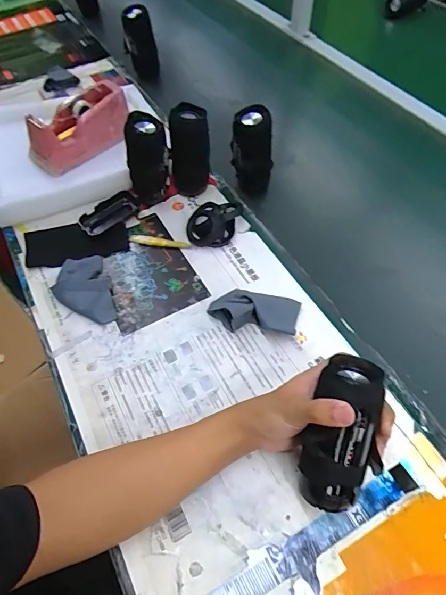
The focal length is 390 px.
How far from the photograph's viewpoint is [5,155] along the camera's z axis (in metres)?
0.838

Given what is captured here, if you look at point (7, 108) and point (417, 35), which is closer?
point (7, 108)

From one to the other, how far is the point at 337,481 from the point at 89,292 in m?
0.426

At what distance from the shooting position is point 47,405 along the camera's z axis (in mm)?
587

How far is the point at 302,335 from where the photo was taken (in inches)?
21.61

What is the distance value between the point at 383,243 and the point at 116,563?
2.533ft

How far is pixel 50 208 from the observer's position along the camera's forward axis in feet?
2.341

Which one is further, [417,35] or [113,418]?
[417,35]

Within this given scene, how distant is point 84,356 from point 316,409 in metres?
0.336

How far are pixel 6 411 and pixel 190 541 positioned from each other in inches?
13.39

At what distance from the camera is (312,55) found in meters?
1.247

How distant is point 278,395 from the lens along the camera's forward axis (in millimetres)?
425

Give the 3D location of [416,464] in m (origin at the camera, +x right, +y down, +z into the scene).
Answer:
(0.227, 0.196, 0.454)

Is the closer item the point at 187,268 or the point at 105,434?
the point at 105,434

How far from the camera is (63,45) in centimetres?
114.7

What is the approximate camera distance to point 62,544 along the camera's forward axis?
382mm

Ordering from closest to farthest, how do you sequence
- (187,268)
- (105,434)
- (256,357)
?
(105,434) → (256,357) → (187,268)

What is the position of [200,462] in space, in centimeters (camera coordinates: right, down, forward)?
(-2.4, 17.9, 42.0)

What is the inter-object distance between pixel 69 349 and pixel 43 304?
0.094 m

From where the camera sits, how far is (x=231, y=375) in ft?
1.721

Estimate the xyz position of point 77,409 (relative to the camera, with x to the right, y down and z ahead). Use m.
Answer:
(-0.189, 0.145, 0.503)

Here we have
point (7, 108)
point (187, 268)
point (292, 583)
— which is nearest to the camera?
point (292, 583)

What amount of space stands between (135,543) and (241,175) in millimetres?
598
